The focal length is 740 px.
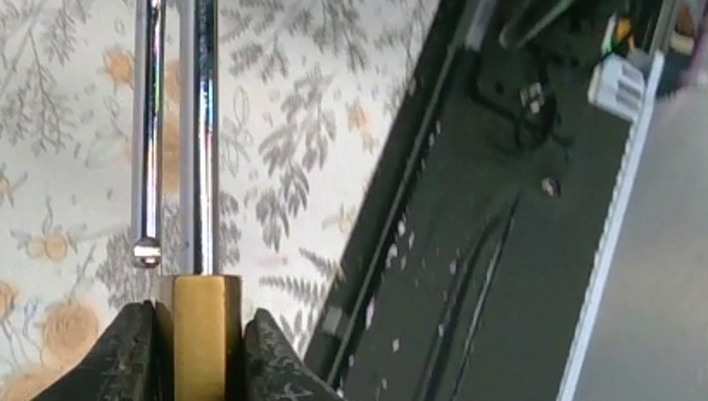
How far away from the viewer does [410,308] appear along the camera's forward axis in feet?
1.37

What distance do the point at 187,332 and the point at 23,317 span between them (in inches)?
10.29

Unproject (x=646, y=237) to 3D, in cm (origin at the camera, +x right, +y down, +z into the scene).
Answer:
(17.2, 2.3, 48.6)

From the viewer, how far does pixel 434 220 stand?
435 mm

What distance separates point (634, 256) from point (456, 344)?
0.431 feet

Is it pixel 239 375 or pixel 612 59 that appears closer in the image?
pixel 239 375

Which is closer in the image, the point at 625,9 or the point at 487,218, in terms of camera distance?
the point at 487,218

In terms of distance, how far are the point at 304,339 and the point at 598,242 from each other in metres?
0.19

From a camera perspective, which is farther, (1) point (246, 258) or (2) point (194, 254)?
(1) point (246, 258)

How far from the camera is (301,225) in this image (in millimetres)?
405

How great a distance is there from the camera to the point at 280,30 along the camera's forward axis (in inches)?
16.82

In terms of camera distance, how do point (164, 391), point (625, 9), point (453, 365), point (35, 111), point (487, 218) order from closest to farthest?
point (164, 391) < point (35, 111) < point (453, 365) < point (487, 218) < point (625, 9)

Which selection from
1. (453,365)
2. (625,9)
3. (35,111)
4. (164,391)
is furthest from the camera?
(625,9)

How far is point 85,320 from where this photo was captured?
1.146 ft

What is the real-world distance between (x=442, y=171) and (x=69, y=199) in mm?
211

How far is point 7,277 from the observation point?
1.114 ft

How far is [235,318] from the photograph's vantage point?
0.402 feet

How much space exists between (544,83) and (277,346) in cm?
38.8

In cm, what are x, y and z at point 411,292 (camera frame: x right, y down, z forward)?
(3.0, 5.1, 42.0)

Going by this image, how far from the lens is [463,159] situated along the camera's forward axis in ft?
1.48

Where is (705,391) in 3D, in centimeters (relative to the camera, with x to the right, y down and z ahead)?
(20.2, 11.3, 47.7)

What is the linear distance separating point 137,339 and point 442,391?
1.045 feet

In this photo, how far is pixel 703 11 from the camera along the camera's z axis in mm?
542
